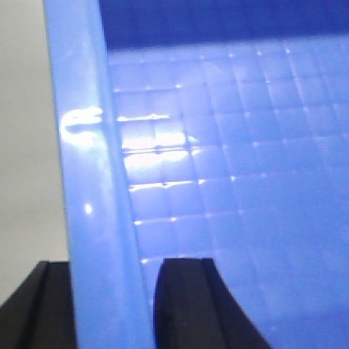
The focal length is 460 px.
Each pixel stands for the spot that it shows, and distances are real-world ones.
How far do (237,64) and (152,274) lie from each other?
150mm

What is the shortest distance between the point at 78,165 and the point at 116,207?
0.67 inches

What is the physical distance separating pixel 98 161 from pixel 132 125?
15.7 centimetres

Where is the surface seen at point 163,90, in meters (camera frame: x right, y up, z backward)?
(-0.007, 0.054, -0.295)

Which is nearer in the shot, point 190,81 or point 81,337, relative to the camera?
point 81,337

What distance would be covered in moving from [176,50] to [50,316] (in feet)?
0.80

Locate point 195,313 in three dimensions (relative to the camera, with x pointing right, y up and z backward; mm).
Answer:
(4, -26, -89)

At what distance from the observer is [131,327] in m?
0.10

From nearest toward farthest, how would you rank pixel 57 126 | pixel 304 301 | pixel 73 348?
pixel 73 348
pixel 57 126
pixel 304 301

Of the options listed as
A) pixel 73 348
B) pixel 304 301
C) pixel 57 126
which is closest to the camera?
pixel 73 348

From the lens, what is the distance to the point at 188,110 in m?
0.29

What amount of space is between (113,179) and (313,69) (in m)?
0.23

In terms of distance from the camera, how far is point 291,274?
267 mm

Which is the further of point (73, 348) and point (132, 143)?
point (132, 143)

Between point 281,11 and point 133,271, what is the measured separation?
0.27 metres

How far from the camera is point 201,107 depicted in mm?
295

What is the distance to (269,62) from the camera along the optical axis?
1.042 ft

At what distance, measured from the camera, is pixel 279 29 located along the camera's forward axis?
0.33 m

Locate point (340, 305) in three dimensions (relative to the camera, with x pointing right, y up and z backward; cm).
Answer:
(8.9, -7.1, -26.9)

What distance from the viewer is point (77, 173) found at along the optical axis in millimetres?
126

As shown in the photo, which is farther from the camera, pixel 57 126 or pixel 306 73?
pixel 306 73

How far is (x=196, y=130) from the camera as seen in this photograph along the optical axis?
288 millimetres

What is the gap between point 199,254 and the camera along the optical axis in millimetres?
258
